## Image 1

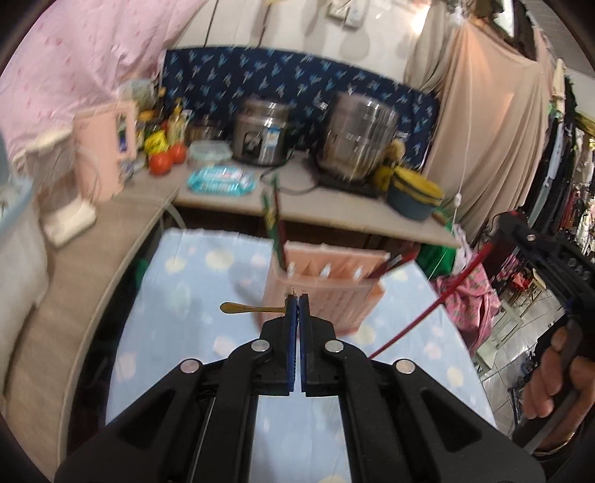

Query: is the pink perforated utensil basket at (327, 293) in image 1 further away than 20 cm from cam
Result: yes
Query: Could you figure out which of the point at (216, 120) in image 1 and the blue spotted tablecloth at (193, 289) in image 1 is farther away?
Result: the point at (216, 120) in image 1
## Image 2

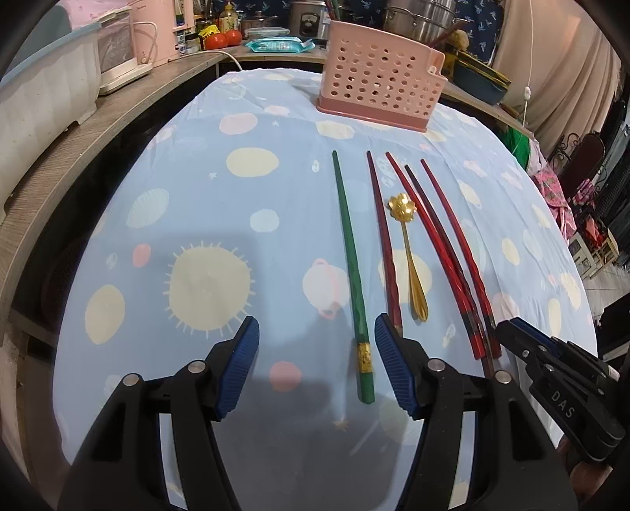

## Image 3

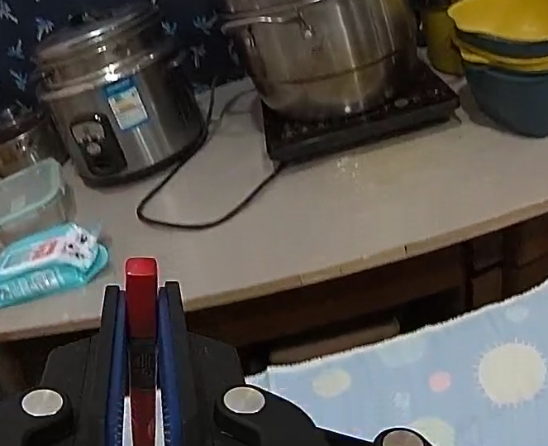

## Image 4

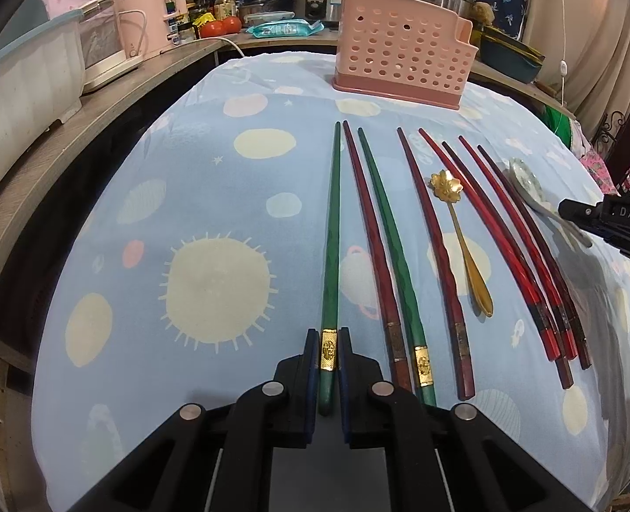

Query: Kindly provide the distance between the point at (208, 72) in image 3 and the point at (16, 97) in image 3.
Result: 45.5 cm
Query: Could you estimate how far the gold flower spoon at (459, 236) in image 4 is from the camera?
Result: 16.5 cm
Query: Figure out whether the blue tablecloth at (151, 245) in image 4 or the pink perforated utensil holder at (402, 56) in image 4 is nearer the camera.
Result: the blue tablecloth
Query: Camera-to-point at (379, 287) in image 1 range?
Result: 36.2 cm
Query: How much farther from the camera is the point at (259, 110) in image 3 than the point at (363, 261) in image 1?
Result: 58.3 cm
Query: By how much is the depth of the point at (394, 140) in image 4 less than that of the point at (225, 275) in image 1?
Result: 19.7 cm
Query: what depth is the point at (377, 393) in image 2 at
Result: 13.1 cm
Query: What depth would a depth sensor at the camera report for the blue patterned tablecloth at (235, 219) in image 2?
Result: 18.8 cm
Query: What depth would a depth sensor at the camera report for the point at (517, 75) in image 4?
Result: 53.1 cm
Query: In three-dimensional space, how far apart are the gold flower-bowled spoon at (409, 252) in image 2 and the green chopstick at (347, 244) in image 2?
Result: 5.5 cm
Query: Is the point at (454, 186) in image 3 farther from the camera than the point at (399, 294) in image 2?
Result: yes
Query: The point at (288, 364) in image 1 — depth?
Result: 7.2 cm
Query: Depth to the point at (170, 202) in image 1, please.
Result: 52.3 cm
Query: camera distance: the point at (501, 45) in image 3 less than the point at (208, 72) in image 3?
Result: yes
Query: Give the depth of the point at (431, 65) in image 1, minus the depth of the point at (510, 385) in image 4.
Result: 69.1 cm
